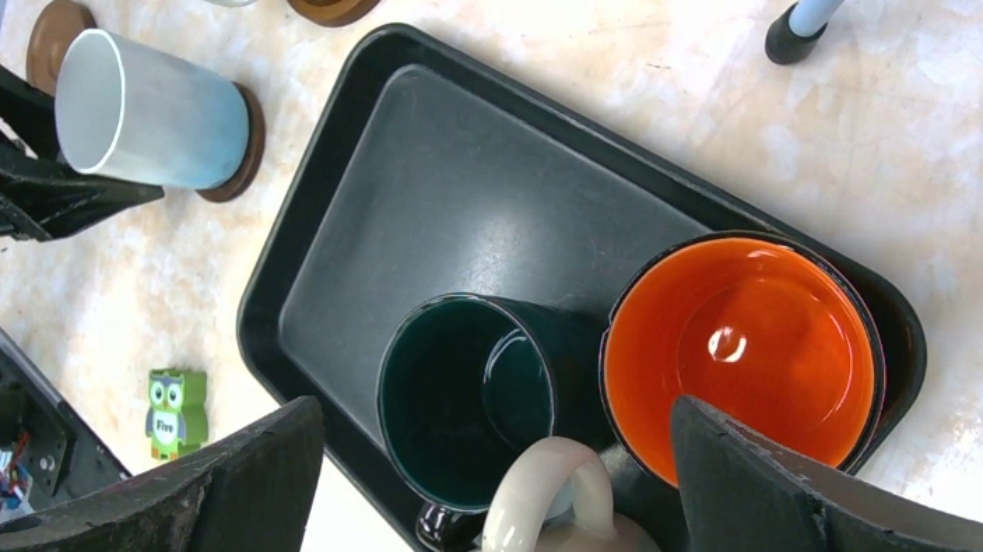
Estimate, in the real 3D scene, the distance from the white cup @ (151, 115) to the black tray @ (469, 190).
205 millimeters
Please identify which of the dark green mug and the orange cup @ (744, 331) is nearest the camera.
the orange cup
What would you say the width of the white cup @ (151, 115) is?
83 millimeters
